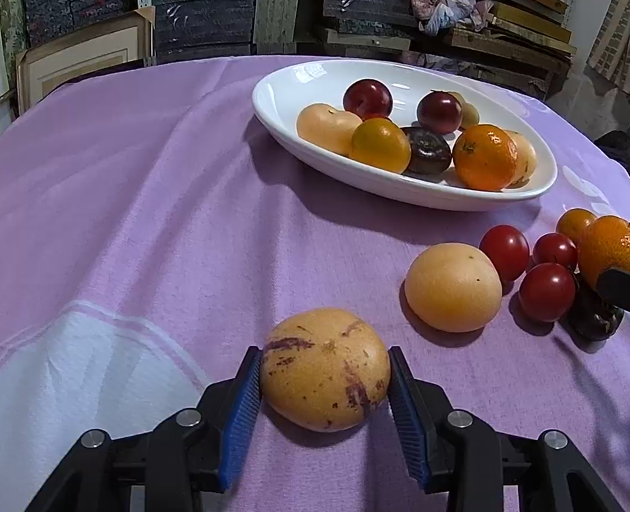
Operator: How far is pixel (232,323) located from pixel (358,414) in cm? Reply in plain English.
Robot: Roughly 7.0 cm.
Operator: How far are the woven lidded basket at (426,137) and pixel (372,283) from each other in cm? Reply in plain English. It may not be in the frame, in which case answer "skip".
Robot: skip
Operator: At which pixel can you see the matt woven purple tablecloth, and how far away, in cm? It may not be in the frame, in which case answer "skip".
Robot: (118,227), 16.2 cm
